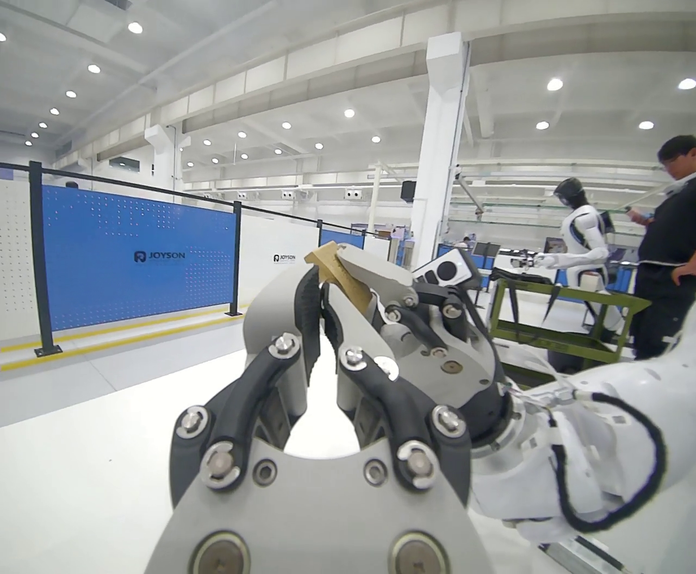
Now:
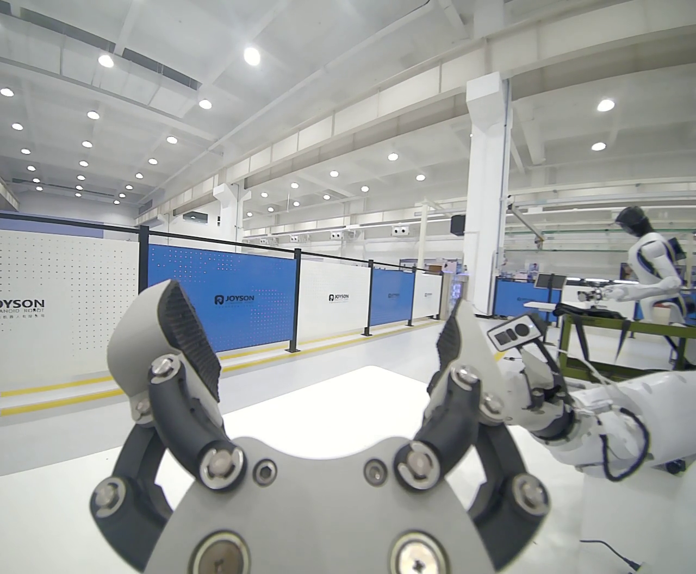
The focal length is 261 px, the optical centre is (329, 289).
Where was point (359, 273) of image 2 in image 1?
[306, 233]
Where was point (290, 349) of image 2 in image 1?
[231, 312]
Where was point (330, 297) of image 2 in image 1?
[275, 257]
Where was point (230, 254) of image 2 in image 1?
[156, 202]
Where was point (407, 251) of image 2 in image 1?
[359, 216]
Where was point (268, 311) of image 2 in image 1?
[203, 270]
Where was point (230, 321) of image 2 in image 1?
[156, 281]
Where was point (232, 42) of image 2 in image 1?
out of view
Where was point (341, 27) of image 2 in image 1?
out of view
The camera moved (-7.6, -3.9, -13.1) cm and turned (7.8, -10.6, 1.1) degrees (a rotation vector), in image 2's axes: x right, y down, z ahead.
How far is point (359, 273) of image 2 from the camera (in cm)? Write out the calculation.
In image 1: (306, 233)
Lens distortion: small
Without the rotation = (306, 233) rotated by (-7.8, 10.6, -1.1) degrees = (354, 269)
Parallax in x = 354 - 359 = -5 px, too small to triangulate
Estimated depth ~ 376.1 cm
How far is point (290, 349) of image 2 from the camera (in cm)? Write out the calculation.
In image 1: (231, 312)
Lens distortion: small
Without the rotation = (231, 312) rotated by (-7.8, 10.6, -1.1) degrees = (282, 348)
Parallax in x = 282 - 290 = -8 px, too small to triangulate
Estimated depth ~ 293.7 cm
